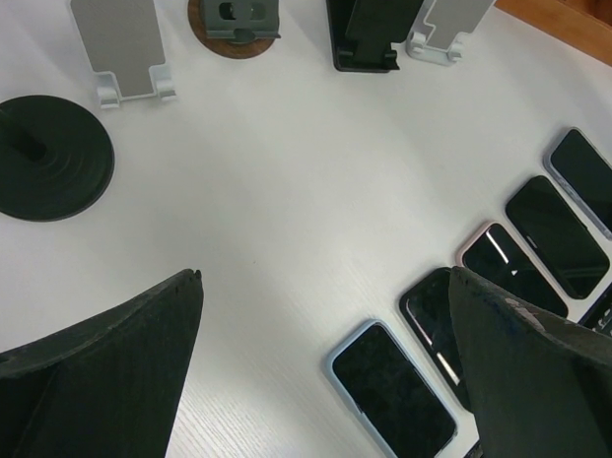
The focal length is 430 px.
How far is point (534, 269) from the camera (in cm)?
49.4
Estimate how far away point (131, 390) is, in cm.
9.5
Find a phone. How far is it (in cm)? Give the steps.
Position in the image: (375, 378)
Edges: (360, 419), (420, 374)
Size in the image = √((420 - 360)² + (419 - 374)²) = 75 px
Real size ≈ 7.5 cm
Depth = focal length · real size / size in the image = 430 · 7.5 / 75 = 43.0 cm
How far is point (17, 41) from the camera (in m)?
0.383
